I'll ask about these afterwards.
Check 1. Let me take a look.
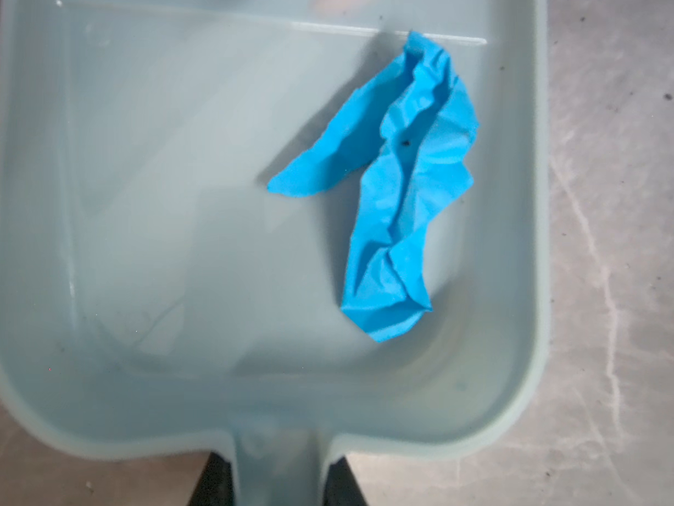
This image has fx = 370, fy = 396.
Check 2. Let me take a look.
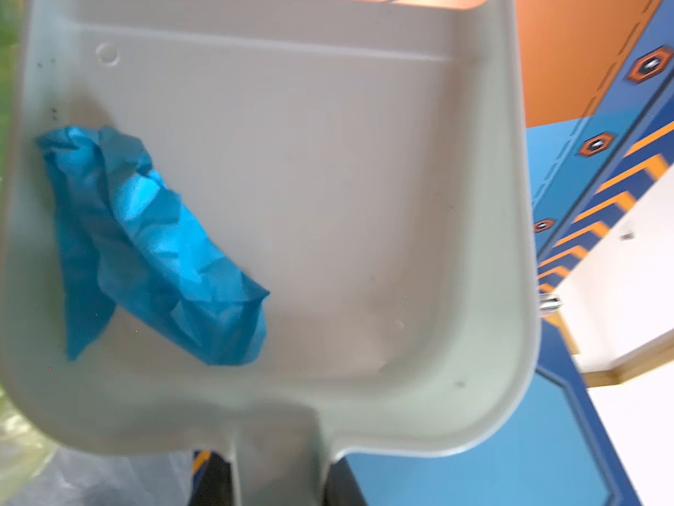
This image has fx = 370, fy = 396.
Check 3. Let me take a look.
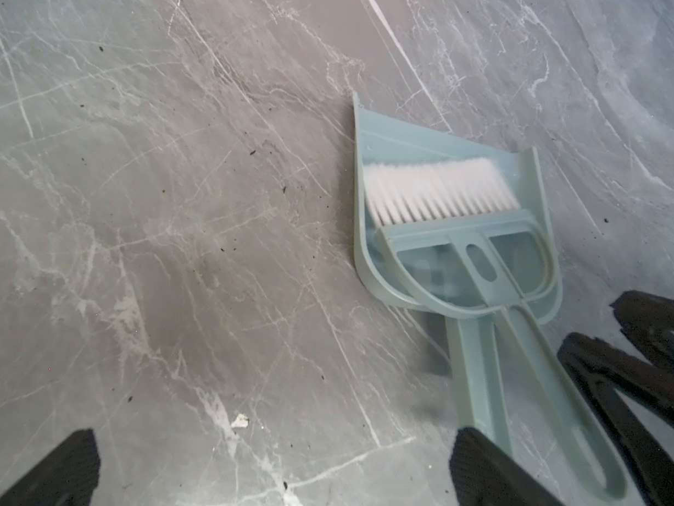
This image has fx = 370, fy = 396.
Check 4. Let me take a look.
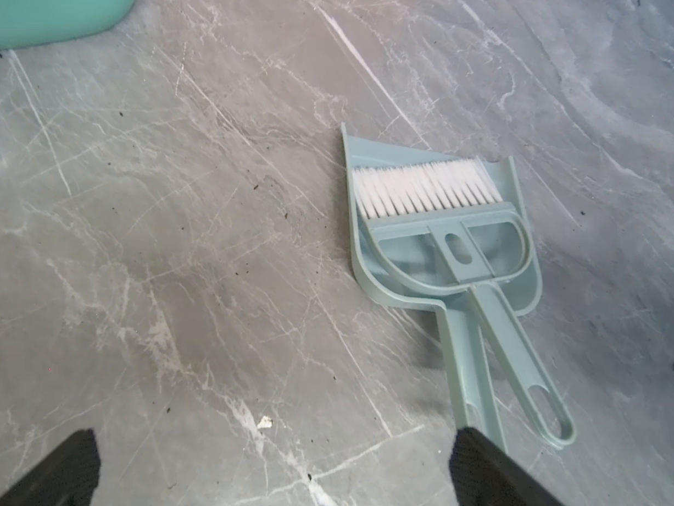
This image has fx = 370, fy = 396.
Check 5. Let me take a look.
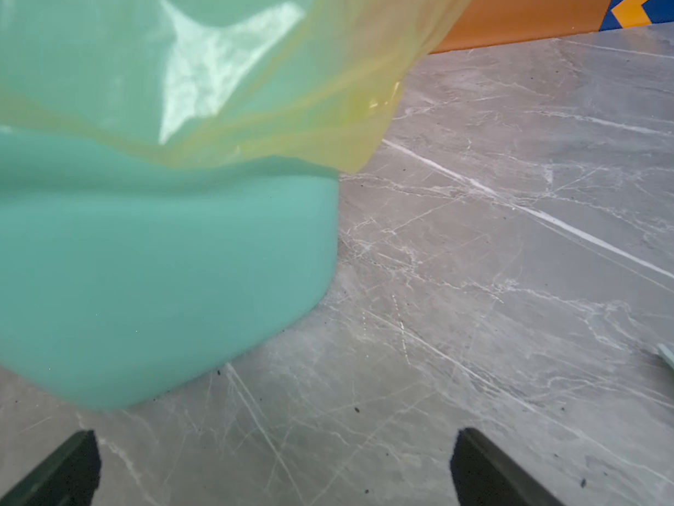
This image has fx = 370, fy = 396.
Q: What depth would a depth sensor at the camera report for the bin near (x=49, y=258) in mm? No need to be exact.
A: 97 mm.
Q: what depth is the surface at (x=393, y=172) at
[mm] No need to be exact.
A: 299 mm.
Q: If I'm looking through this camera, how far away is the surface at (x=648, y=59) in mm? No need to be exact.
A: 377 mm.
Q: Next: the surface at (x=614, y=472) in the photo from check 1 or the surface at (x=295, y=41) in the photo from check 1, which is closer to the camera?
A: The surface at (x=295, y=41) in the photo from check 1.
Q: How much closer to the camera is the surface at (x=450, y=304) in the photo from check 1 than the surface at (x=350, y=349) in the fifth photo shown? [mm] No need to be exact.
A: 99 mm.
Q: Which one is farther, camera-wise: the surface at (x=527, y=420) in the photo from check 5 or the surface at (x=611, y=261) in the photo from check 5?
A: The surface at (x=611, y=261) in the photo from check 5.
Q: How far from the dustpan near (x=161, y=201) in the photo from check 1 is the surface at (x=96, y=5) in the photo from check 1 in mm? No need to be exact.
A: 49 mm.
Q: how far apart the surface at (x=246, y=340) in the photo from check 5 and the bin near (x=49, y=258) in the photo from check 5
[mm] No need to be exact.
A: 111 mm.
